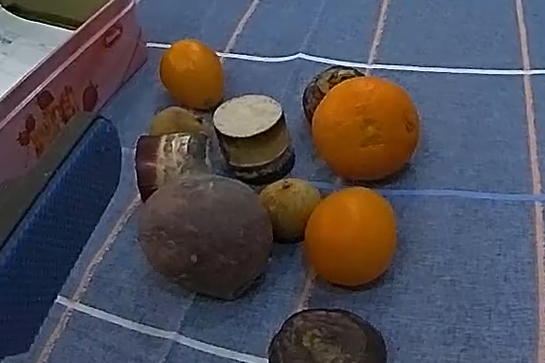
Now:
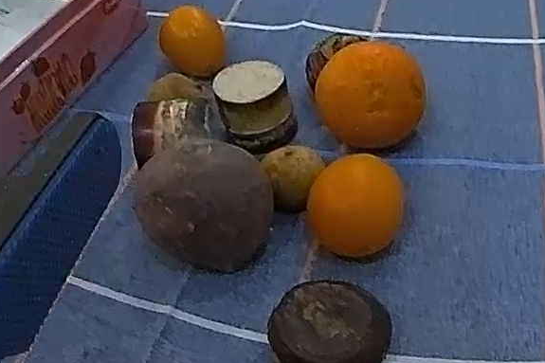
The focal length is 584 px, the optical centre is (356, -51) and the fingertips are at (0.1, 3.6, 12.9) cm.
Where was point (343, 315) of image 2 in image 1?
[340, 341]
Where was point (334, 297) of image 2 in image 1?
[330, 324]
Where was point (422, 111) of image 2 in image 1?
[415, 144]
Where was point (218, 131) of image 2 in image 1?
[218, 164]
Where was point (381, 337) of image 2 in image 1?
[376, 362]
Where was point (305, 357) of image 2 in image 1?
out of view
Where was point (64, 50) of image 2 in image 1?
[67, 83]
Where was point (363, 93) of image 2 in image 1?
[357, 128]
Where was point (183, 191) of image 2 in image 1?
[185, 225]
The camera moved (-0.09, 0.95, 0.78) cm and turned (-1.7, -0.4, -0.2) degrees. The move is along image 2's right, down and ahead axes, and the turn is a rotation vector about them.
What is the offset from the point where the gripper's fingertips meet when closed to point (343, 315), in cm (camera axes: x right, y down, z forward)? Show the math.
In image 1: (340, 341)
Lens distortion: too large to triangulate
Estimated depth ≈ 14.7 cm
Right of the camera ≈ -0.4 cm
Down from the camera ≈ 10.7 cm
Offset = (right, down, depth) - fingertips = (-0.4, 10.7, 14.7) - (0.1, 3.6, 12.9) = (-0.5, 7.1, 1.8) cm
If I closed now, would that point be between the fingertips? no
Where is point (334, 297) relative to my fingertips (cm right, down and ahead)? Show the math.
In image 1: (330, 324)
Lens distortion: too large to triangulate
Estimated depth ≈ 15.3 cm
Right of the camera ≈ -0.7 cm
Down from the camera ≈ 10.4 cm
Offset = (right, down, depth) - fingertips = (-0.7, 10.4, 15.3) - (0.1, 3.6, 12.9) = (-0.8, 6.8, 2.4) cm
If I closed now, would that point be between the fingertips? no
